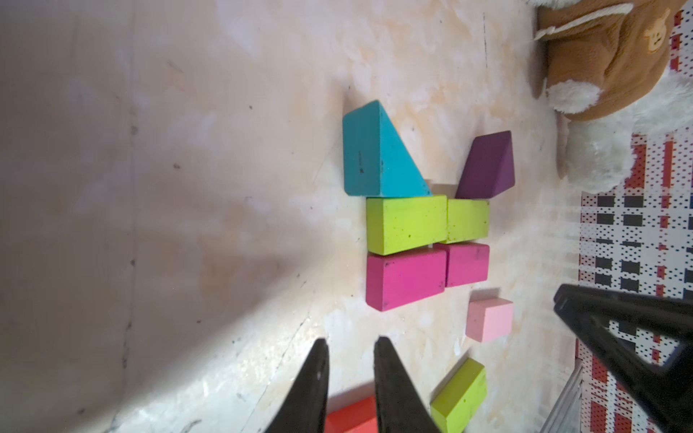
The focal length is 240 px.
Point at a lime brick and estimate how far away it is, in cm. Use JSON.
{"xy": [456, 405], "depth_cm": 19.0}
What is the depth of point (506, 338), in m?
0.275
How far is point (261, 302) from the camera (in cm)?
11.1
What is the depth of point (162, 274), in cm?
8.9
